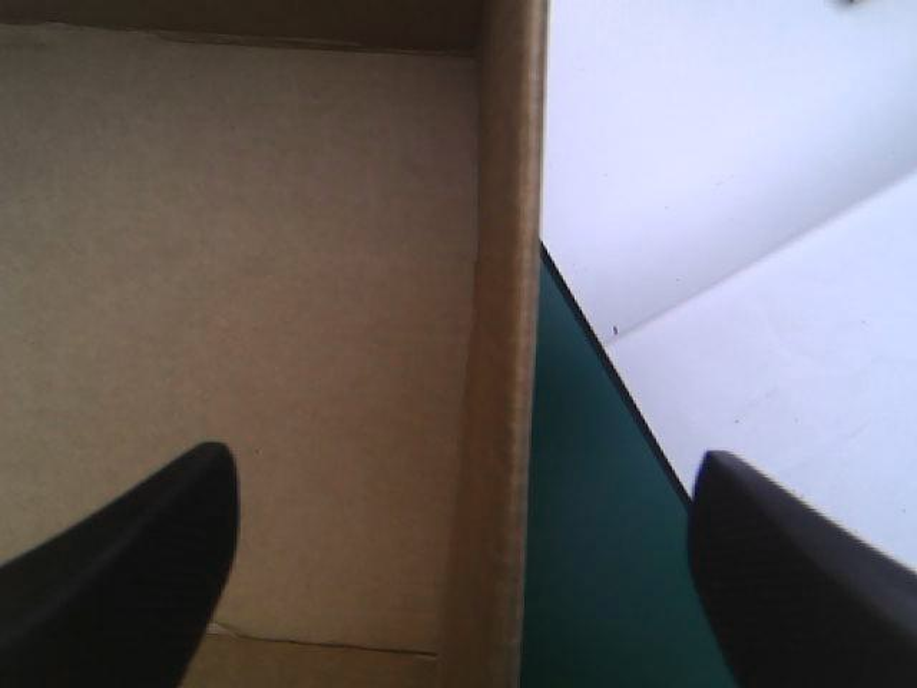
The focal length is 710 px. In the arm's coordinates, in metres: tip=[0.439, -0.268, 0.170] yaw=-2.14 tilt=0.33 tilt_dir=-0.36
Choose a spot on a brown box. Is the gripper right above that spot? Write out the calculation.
Brown box: pixel (268, 201)
Spot straight below the gripper: (480, 410)
Gap right in the picture ~ -0.067 m
Gap up in the picture ~ 0.062 m
Picture right, in the arm's axes = (cos(yaw), sin(yaw)) = (cos(-2.14), sin(-2.14)) = (-0.539, -0.842)
Picture up, in the arm's axes = (-sin(yaw), cos(yaw)) = (0.842, -0.539)
Move = gap right * picture right + gap up * picture up = -0.067 * (-0.539, -0.842) + 0.062 * (0.842, -0.539) = (0.088, 0.023) m
Target = tip + move = (0.439, -0.268) + (0.088, 0.023) = (0.527, -0.245) m
Length of the move = sqrt(0.088**2 + 0.023**2) = 0.091 m
Lined up (within 0.02 m)? 0.091 >= 0.02, so no
